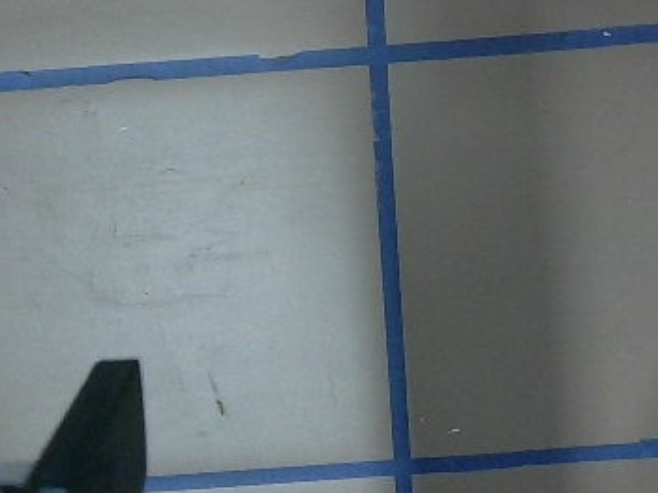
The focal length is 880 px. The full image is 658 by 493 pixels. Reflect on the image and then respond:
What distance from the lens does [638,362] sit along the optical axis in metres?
0.50

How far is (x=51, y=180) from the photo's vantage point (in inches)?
18.82

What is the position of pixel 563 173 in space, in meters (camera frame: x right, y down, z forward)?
(0.127, -0.040, 0.473)

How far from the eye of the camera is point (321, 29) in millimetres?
455

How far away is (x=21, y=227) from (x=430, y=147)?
0.747ft

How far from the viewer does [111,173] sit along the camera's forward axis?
0.48 meters

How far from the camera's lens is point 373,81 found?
18.18 inches

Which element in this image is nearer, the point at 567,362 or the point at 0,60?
the point at 0,60

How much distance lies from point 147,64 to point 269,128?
73 millimetres

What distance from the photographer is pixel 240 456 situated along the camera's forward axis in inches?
20.36

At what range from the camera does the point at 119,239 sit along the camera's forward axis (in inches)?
19.12

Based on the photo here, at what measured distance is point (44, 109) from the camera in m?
0.47

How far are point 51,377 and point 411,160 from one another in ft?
0.78

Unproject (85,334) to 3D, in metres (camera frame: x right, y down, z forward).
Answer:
(-0.136, 0.049, 0.500)

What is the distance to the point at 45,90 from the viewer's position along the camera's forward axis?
466 millimetres

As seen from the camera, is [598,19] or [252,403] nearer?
[598,19]

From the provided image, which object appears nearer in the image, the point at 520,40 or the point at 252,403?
the point at 520,40

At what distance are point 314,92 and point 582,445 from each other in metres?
0.25

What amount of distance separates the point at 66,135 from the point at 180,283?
0.10 m

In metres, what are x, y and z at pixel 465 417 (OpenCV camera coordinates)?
(0.078, 0.097, 0.509)

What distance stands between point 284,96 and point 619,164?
18.5 centimetres
